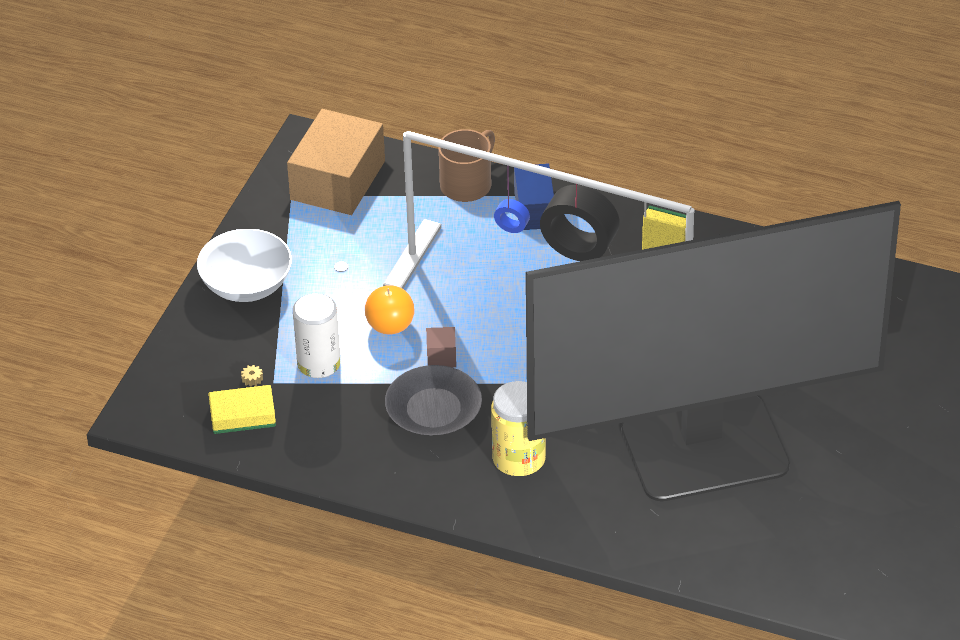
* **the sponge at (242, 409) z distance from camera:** 4.55 meters
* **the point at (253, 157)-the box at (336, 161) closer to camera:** The box at (336, 161)
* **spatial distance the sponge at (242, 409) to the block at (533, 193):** 0.62 meters
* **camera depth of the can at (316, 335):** 4.56 meters
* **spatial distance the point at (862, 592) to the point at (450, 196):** 1.02 meters
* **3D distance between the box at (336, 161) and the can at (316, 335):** 0.40 meters
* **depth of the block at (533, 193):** 4.84 meters
